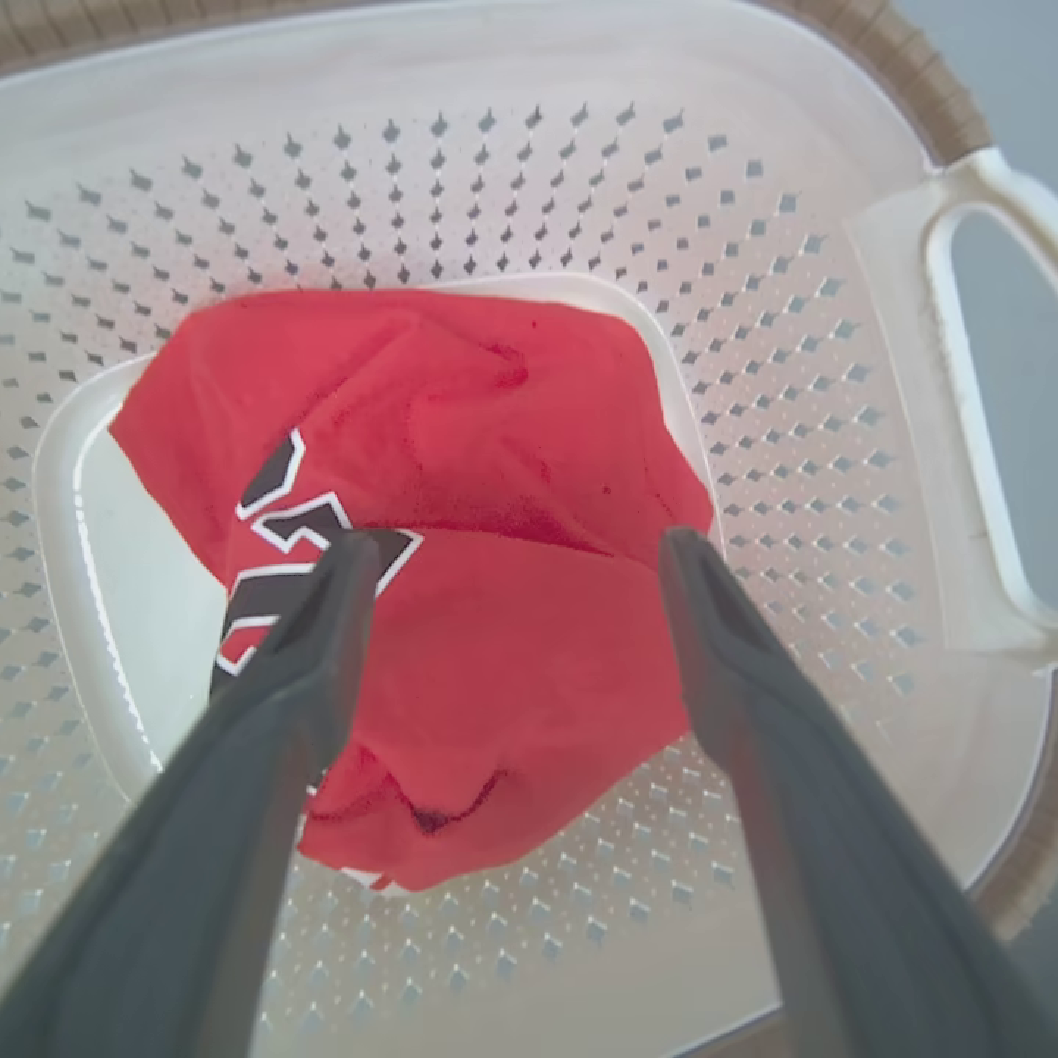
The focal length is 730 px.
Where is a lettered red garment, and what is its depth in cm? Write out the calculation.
Pixel: (445, 416)
Edge pixels: (336, 292), (566, 824)
Size in pixels = √((566 − 336)² + (824 − 292)²) = 580 px
True size ≈ 18.7 cm
Distance from the camera = focal length × true size ÷ size in pixels = 730 × 18.7 ÷ 580 = 23.5 cm
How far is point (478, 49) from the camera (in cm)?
16.2
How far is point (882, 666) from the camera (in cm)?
20.7
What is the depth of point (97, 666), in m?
0.272
